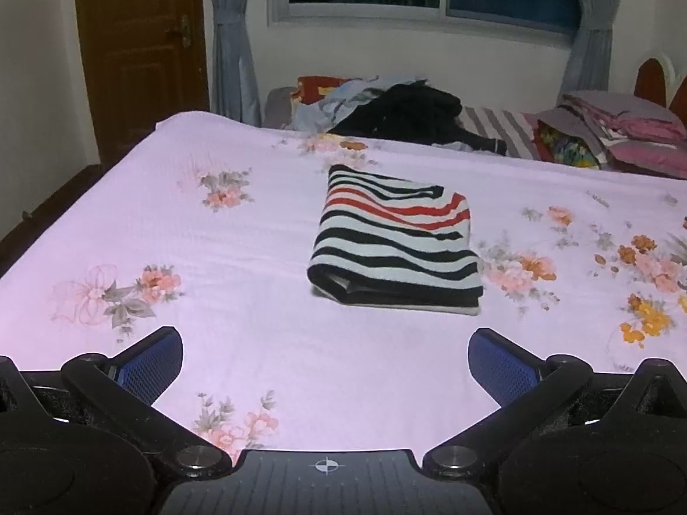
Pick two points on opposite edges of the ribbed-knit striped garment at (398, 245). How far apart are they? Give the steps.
True size ~ 20.9 cm
Edges: (320, 229), (477, 262)
Apparent size = sqrt((477 - 320)**2 + (262 - 229)**2) = 160 px
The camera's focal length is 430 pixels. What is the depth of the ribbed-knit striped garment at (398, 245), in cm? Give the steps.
Distance = focal length * true size / apparent size = 430 * 20.9 / 160 = 56.2 cm
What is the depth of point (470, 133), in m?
1.65
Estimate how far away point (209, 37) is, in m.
2.10
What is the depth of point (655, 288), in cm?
53.7
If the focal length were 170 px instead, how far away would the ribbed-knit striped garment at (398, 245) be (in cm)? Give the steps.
Distance = focal length * true size / apparent size = 170 * 20.9 / 160 = 22.2 cm
